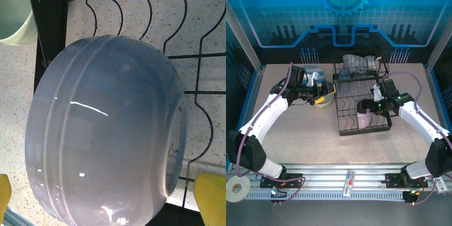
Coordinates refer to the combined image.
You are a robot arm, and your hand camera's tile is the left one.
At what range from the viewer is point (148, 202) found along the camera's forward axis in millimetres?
103

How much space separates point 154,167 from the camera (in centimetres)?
9.8

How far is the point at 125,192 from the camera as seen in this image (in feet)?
0.303

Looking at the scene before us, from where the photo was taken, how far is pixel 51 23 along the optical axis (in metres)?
0.229

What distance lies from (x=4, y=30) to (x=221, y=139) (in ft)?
1.129

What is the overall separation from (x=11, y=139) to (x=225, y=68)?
0.365 meters

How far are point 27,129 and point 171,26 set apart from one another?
0.205 meters

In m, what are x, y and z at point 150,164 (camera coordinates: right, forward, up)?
(0.019, 0.096, -0.027)

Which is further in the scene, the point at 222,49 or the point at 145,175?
the point at 222,49

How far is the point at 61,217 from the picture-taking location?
0.335 feet

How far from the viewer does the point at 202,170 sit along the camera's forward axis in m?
0.213

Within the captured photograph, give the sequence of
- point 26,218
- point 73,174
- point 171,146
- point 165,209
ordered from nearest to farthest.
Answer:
point 73,174 → point 171,146 → point 165,209 → point 26,218

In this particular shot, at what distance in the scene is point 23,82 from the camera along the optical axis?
1.090 feet

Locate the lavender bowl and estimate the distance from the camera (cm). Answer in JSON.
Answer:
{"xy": [103, 127], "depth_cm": 8.7}

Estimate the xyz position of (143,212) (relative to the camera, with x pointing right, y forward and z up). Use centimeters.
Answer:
(1.7, 10.3, -5.6)

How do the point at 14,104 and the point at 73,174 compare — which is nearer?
the point at 73,174

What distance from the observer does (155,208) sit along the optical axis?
0.110 metres

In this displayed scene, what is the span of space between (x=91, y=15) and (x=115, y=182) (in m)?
0.254
